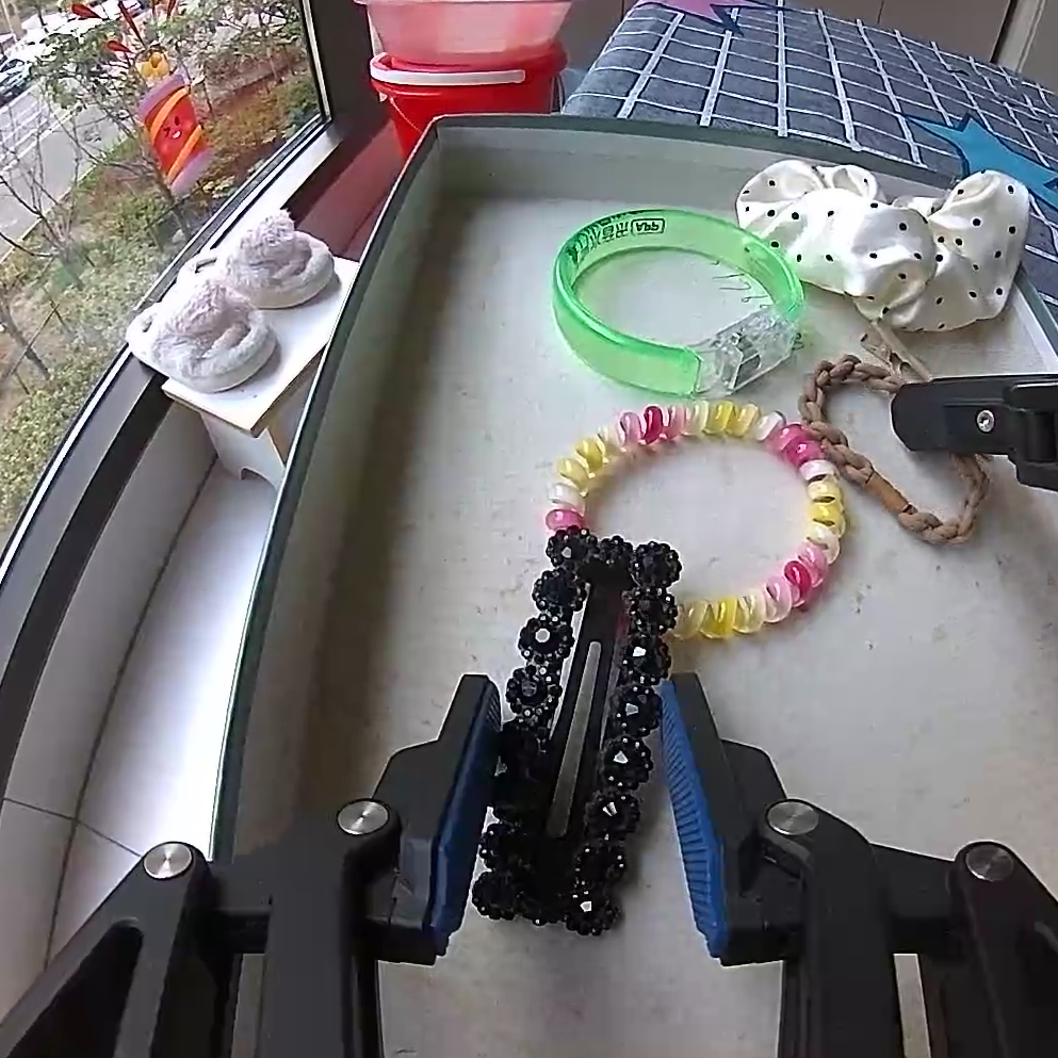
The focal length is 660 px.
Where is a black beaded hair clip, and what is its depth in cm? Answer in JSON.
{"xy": [553, 857], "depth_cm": 11.1}
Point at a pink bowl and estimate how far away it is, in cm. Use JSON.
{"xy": [446, 5], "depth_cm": 71.1}
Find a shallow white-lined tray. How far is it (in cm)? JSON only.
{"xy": [991, 688], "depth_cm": 13.7}
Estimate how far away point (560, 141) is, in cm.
21.1
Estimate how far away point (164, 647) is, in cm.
70.7
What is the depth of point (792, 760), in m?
0.13
